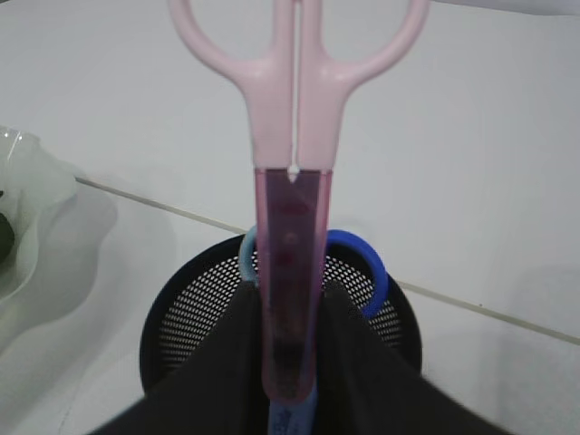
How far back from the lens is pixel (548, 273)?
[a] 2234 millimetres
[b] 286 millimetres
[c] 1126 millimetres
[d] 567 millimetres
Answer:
[b]
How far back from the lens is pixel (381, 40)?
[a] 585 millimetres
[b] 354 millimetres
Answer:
[a]
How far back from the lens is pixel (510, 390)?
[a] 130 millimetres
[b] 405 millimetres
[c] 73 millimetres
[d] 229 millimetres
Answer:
[d]
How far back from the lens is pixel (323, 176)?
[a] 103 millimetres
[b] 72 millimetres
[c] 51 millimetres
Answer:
[a]
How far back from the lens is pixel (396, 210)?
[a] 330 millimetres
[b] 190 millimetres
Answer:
[a]
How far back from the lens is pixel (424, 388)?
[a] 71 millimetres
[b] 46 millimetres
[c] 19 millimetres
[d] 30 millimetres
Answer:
[a]
